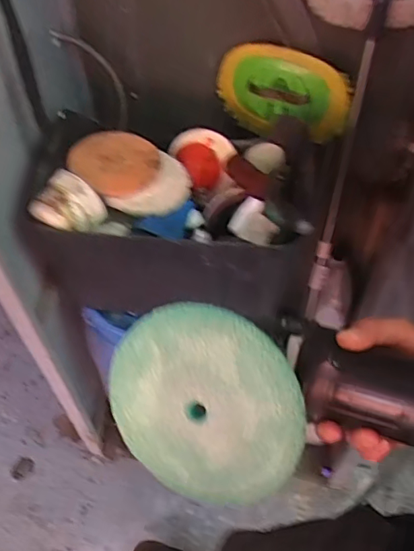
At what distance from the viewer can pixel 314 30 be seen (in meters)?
0.949

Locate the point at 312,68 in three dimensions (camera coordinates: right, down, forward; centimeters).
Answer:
(18.0, -34.6, 96.6)

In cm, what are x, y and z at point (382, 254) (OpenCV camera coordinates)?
(43.2, -4.3, 132.0)

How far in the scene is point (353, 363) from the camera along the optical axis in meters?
0.386

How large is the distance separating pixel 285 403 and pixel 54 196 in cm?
57.5

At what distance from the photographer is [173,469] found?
0.361 meters

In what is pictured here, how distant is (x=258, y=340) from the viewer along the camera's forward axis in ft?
1.054

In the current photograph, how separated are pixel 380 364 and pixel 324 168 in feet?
2.480

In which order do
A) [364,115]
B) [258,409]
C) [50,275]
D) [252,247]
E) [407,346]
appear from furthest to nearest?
1. [364,115]
2. [50,275]
3. [252,247]
4. [407,346]
5. [258,409]

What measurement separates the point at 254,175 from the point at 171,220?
0.491 ft

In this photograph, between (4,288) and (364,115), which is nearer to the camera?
(4,288)

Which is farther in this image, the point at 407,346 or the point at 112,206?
the point at 112,206

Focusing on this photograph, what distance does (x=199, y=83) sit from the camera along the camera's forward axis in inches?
44.74

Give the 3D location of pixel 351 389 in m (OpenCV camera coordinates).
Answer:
(0.107, 0.086, 0.382)

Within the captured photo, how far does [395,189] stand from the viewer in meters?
1.152

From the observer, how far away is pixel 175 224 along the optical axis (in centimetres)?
84.8

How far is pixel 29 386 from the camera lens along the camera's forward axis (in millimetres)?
1428

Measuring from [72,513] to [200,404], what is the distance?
41.91 inches

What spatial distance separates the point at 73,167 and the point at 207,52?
1.264 ft

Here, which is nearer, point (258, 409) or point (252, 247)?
point (258, 409)

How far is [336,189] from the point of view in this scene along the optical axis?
3.673 feet

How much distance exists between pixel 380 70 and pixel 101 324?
646 mm

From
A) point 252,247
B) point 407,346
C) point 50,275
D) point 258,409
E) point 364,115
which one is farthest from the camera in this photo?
point 364,115
